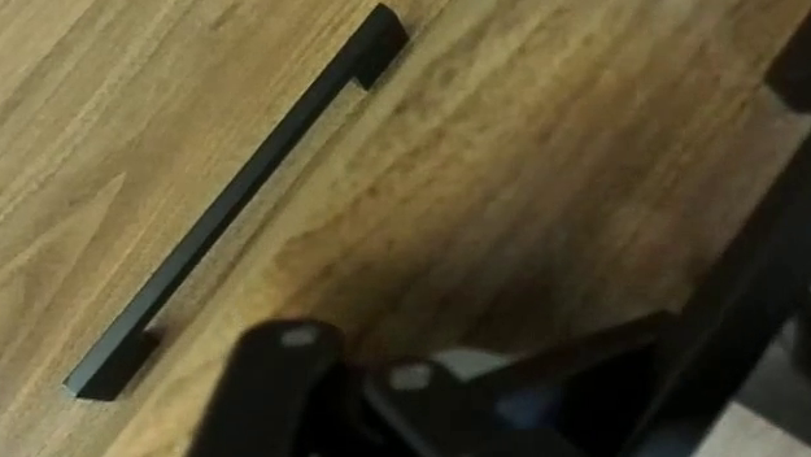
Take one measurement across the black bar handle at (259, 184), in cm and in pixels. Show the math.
Real size ≈ 21.5 cm
Endpoints: (82, 398), (399, 18)
Size in the image = sqrt((399 - 82)^2 + (398 - 18)^2) = 495 px
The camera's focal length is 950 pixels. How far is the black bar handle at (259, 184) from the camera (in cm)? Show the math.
Distance from the camera = focal length * real size / size in the image = 950 * 21.5 / 495 = 41.3 cm
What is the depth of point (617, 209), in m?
0.15
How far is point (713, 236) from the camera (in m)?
0.16
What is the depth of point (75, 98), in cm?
46.6
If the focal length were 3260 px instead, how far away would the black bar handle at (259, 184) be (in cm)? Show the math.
Distance from the camera = focal length * real size / size in the image = 3260 * 21.5 / 495 = 141.6 cm
